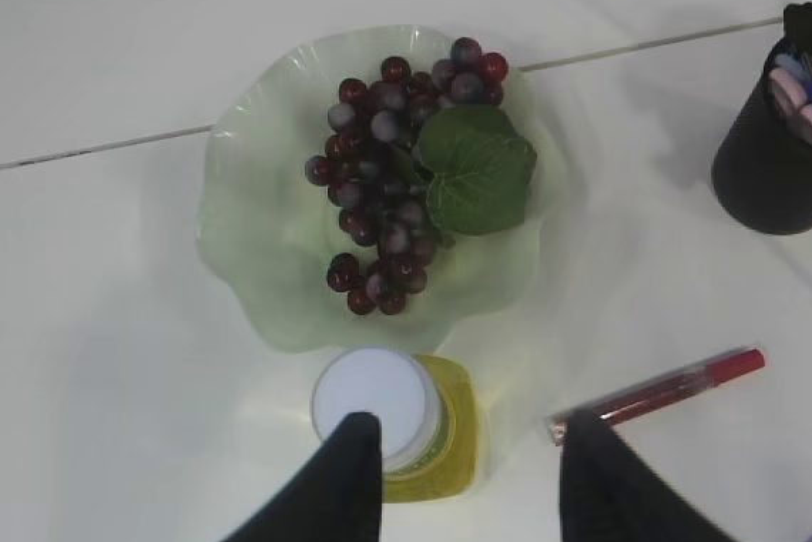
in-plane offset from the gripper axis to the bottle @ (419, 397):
0.6 inches to the left, 1.7 inches down
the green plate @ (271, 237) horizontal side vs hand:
left
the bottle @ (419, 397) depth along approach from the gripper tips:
3.7 inches
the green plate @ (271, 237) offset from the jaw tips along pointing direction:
12.9 inches
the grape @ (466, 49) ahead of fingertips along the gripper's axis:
12.8 inches
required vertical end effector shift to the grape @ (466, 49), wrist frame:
1.9 inches up
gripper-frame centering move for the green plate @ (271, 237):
4.9 inches to the left, 2.6 inches down
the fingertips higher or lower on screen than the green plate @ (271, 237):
lower
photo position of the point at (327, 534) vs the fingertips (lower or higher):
lower
